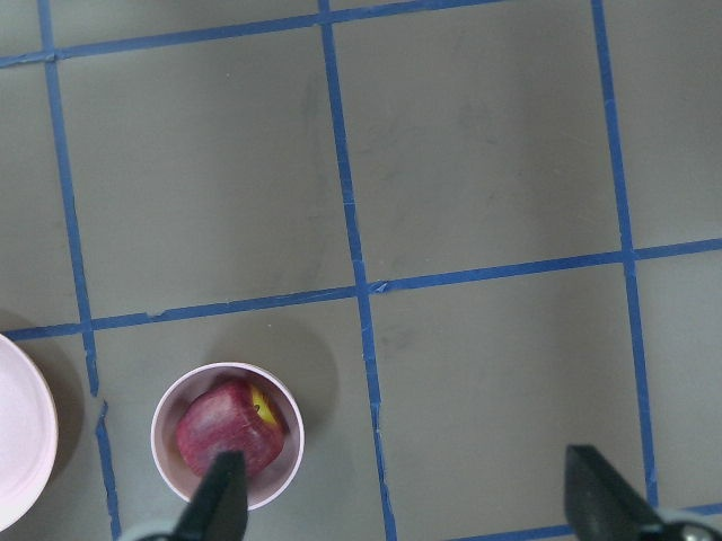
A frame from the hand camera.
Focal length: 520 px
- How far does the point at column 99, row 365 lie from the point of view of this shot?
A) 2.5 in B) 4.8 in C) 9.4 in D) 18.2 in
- D
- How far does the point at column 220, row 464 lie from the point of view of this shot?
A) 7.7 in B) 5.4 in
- B
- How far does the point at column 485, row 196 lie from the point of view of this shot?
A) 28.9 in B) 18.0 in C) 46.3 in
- B
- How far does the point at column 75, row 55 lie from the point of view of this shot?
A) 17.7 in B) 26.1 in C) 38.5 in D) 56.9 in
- A
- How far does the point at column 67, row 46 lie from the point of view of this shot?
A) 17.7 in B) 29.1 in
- A
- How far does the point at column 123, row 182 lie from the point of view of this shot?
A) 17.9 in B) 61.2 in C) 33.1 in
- A
